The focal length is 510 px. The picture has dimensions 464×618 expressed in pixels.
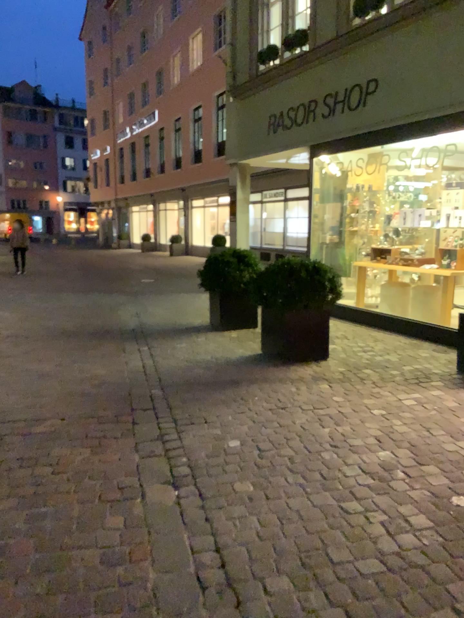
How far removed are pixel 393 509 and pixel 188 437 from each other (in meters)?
1.30

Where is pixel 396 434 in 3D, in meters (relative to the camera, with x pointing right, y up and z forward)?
(0.99, -0.79, 3.08)

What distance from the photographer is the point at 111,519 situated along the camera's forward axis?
7.28 feet

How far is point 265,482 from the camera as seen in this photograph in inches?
101

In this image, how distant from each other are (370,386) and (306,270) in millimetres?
1195

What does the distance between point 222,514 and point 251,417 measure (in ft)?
3.87

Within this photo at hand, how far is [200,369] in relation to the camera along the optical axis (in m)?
4.60

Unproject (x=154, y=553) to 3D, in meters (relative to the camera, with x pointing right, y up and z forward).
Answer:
(-0.30, -0.98, 2.01)

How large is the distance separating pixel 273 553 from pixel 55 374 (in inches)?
112

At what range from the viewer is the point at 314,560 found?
1.97 metres

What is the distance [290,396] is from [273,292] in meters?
1.18

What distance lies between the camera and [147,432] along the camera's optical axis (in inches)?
126

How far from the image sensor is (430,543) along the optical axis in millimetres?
2053

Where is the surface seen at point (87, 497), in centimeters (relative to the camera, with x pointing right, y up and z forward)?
(-67, -90, 238)

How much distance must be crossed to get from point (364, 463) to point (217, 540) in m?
1.00

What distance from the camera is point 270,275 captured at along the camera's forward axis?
4.70 meters

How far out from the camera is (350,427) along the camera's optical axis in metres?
3.21

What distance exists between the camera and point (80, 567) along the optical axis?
190cm
